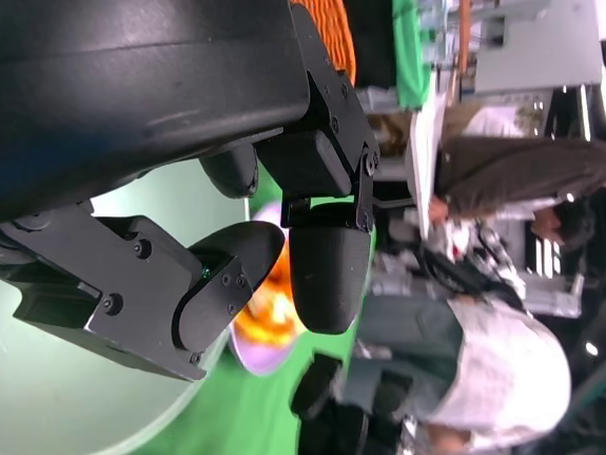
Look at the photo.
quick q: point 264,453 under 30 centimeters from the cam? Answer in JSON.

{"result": false}

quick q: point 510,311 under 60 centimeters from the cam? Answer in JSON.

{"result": false}

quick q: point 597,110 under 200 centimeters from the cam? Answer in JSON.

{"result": false}

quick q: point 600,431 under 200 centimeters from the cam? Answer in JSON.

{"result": false}

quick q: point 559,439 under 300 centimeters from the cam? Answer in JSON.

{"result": false}

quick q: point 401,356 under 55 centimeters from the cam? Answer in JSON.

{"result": false}

